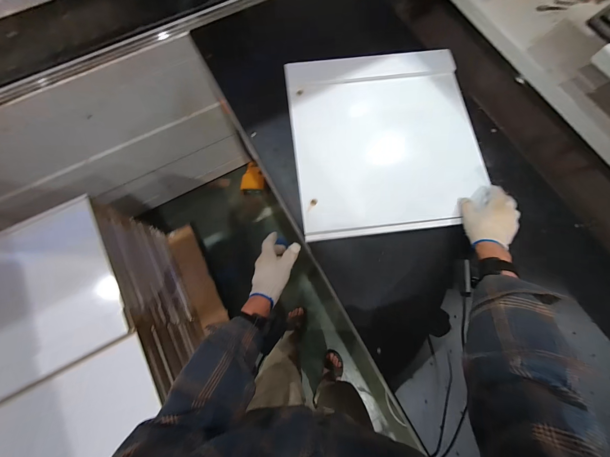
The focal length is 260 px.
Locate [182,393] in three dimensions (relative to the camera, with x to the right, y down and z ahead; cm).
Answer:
(-18.3, 24.8, 39.1)

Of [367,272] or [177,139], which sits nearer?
[367,272]

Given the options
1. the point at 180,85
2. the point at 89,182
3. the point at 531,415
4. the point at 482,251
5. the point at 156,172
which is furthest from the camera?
the point at 156,172

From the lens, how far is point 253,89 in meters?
0.69

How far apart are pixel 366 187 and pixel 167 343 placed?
0.89 meters

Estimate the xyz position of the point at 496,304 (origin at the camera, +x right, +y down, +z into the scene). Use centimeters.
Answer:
(30.2, 12.0, 41.1)

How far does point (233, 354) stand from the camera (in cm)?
43.0

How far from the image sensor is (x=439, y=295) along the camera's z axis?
58.4cm

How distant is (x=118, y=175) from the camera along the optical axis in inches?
49.56

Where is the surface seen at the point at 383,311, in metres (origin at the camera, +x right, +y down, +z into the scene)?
(0.175, 0.185, 0.584)

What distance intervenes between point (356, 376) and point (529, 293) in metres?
1.22

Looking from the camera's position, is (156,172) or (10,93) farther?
(156,172)

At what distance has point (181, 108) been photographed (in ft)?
3.64

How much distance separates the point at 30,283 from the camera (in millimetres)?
894

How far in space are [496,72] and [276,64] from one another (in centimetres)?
77.9

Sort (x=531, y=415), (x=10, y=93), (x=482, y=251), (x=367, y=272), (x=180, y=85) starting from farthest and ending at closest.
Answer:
(x=180, y=85) > (x=10, y=93) > (x=367, y=272) > (x=482, y=251) > (x=531, y=415)

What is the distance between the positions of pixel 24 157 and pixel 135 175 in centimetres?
39.2

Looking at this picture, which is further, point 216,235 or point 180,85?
point 216,235

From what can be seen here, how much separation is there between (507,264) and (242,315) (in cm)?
49.5

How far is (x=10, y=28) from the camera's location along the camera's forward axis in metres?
0.81

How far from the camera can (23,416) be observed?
0.75m

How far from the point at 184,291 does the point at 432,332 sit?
1157 millimetres

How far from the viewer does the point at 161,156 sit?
128.9 centimetres
